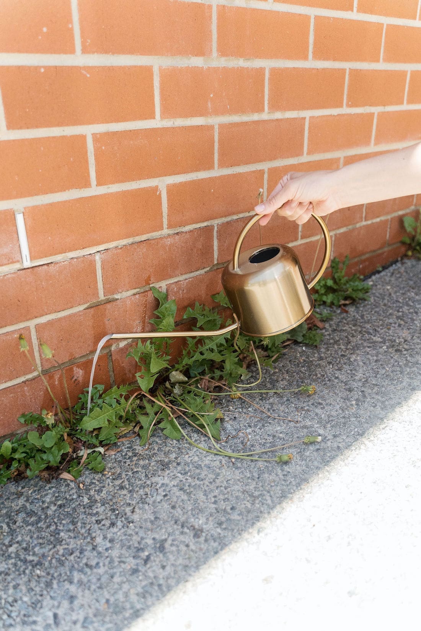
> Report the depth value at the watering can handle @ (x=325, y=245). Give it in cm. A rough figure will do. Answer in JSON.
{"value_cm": 121}
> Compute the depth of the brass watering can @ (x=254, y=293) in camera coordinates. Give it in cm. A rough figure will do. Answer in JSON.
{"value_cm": 115}
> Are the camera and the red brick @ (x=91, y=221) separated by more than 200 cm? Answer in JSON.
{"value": false}
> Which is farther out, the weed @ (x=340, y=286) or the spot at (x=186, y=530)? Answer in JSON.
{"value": "weed @ (x=340, y=286)"}
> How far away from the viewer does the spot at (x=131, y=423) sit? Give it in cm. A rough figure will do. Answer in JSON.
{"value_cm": 121}
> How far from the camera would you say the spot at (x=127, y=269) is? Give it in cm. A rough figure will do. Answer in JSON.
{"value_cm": 121}
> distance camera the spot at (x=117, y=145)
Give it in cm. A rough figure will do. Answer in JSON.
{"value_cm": 114}
